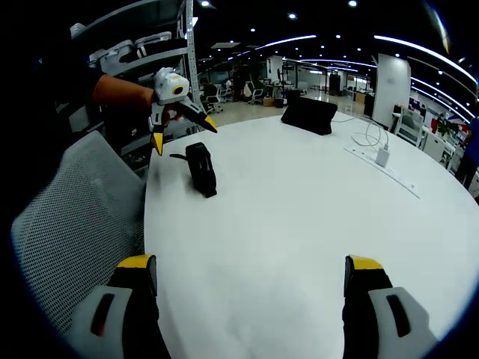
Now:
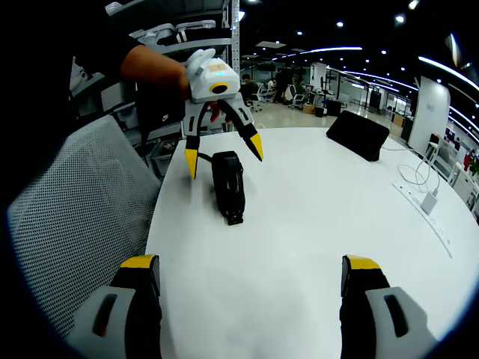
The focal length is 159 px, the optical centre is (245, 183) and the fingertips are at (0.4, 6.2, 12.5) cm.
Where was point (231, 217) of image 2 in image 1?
[207, 192]
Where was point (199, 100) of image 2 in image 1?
[163, 102]
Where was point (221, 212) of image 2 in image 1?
[198, 191]
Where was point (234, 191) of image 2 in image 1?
[206, 169]
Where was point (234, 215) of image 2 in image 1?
[209, 190]
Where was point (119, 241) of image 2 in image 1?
[117, 241]
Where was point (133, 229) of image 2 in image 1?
[129, 230]
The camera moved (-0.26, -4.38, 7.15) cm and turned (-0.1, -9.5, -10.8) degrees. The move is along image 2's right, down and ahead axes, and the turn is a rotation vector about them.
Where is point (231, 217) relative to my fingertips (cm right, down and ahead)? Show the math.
Match in image 1: (207, 192)
Lens distortion: small
With the camera's turn undone = (207, 192) rotated by (0.1, 9.5, 10.8) degrees = (233, 187)
Shift in y = 187 - 217 = -30 px
Pixels from centre = 187 - 183 = 4 px
Depth = (focal length * move down - pixels from centre * move ahead) / shift = (159 * (-4.38) - 4 * 7.15) / (-30) = (-696.42 - 28.6) / (-30) = -725.02 / (-30) = 24.2 cm
Right of the camera = (x - centre x) * depth / focal length = (231 - 245) * 24.2 / 159 = -2.1 cm
Down from the camera = (y - centre y) * depth / focal length = (217 - 183) * 24.2 / 159 = 5.2 cm
From the fingertips = (right, down, depth) - fingertips = (-2.1, 5.2, 24.2) - (0.4, 6.2, 12.5) = (-2.5, -1.0, 11.7) cm
Would closing now pinch that exact spot? no
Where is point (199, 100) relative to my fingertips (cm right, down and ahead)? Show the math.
Match in image 1: (163, 102)
Lens distortion: too large to triangulate
Depth by eye ≈ 21.6 cm
Right of the camera ≈ -7.2 cm
Down from the camera ≈ -12.9 cm
From the fingertips = (right, down, depth) - fingertips = (-7.2, -12.9, 21.6) - (0.4, 6.2, 12.5) = (-7.6, -19.1, 9.1) cm
Would closing now pinch that exact spot? no
